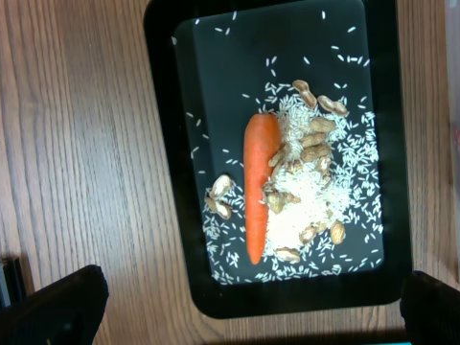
In the wrist view, how should the gripper be shifted to sit in line with the black tray at 370,287? (in centimetres) Number only. Use signs: + is right and down. Answer: +11.0, +15.5
By how much, and which way, is the carrot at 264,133 off to the side of the gripper? (in centimetres) Number only. Positive means right. Answer: +0.8
how far till the fingertips are even with the carrot
(in centimetres) Number only. Answer: 17.3
What advance is still needed to bring the fingertips level with the black tray at 370,287? (in centimetres) Number only. Answer: 14.7
